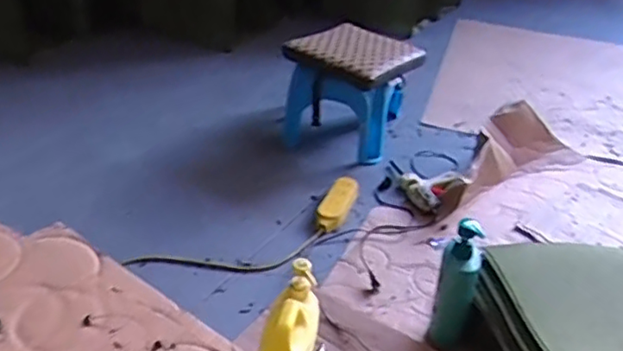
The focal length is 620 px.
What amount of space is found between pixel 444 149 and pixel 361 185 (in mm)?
304

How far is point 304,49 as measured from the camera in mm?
1568

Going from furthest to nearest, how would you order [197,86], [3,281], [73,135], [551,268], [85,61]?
1. [85,61]
2. [197,86]
3. [73,135]
4. [551,268]
5. [3,281]

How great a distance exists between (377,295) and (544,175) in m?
0.667

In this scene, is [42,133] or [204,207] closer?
[204,207]

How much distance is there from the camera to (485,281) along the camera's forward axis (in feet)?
3.608

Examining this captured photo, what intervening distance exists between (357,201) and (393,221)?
101 mm

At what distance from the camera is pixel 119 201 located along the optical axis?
4.680ft

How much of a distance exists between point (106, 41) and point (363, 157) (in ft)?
3.473

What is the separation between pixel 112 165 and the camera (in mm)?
1455

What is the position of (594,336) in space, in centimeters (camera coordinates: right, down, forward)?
(42.0, 23.9, 92.8)

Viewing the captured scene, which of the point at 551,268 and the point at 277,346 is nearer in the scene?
the point at 277,346

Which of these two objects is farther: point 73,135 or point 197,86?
point 197,86

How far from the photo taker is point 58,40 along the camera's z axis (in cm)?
200.9

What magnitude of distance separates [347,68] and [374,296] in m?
0.561

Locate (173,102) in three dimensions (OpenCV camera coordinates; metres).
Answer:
(-0.383, -0.202, 1.728)

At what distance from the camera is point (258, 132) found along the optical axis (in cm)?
170.9

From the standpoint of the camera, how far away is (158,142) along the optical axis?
4.902 ft

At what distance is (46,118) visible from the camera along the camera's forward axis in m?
1.661

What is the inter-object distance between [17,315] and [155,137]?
0.880 m

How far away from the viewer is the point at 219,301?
47.27 inches

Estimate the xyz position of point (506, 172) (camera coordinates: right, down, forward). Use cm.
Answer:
(48.6, -0.8, 156.1)

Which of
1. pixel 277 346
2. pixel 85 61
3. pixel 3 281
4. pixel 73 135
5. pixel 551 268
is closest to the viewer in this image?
pixel 3 281
